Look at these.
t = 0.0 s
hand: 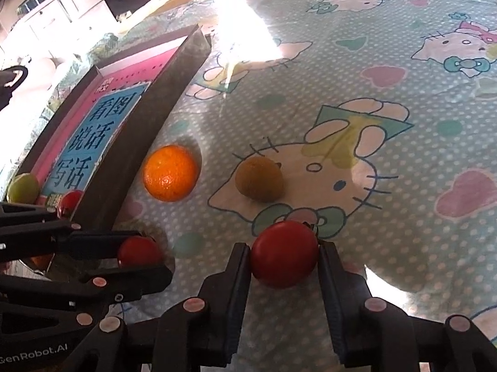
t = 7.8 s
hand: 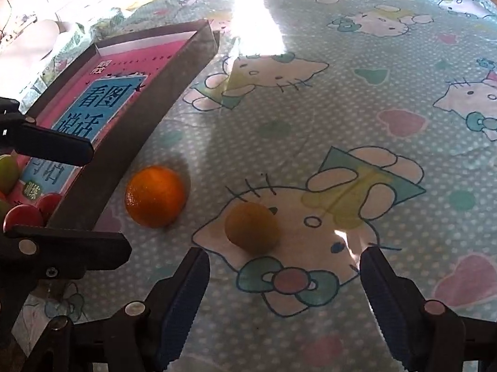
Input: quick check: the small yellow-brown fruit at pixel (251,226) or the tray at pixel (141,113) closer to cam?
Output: the small yellow-brown fruit
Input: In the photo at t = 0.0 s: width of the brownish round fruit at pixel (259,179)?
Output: about 3.1 centimeters
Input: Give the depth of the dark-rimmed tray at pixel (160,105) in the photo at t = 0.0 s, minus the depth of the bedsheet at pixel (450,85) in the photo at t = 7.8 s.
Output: 3.6 centimeters
